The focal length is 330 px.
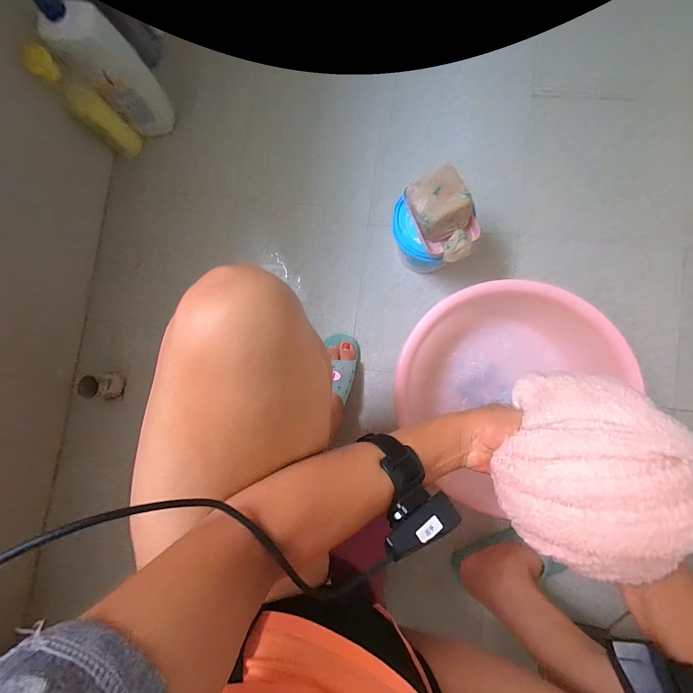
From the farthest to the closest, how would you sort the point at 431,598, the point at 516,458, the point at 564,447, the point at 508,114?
the point at 508,114 > the point at 431,598 > the point at 516,458 > the point at 564,447

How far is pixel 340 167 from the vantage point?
68.0cm

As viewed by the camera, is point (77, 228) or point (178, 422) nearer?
point (178, 422)

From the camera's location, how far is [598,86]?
0.648 m

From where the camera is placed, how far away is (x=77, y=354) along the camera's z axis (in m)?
0.698

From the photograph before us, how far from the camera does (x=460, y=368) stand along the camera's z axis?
62.7cm

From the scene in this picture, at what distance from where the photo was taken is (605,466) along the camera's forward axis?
0.260 metres

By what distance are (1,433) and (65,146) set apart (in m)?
0.549

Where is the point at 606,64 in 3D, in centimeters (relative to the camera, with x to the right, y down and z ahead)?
(50.3, -54.6, 64.6)

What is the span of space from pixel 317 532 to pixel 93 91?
84.6 centimetres

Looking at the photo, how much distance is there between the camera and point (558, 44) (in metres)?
0.653

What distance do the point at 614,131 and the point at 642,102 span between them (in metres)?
0.072

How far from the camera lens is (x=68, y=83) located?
599mm

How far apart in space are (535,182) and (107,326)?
3.113 feet

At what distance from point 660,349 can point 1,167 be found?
114.0 cm

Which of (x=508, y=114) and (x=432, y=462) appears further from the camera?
(x=508, y=114)

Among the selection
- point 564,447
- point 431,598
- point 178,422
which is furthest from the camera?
point 431,598

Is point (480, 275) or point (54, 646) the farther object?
point (480, 275)

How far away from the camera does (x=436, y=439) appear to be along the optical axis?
0.331 meters

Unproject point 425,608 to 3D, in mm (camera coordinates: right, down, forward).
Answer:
(138, 460, 586)

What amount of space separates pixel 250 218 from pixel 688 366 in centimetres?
87.3

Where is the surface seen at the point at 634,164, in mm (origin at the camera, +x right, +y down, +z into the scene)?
(536, -337, 621)

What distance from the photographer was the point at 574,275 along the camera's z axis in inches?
24.86
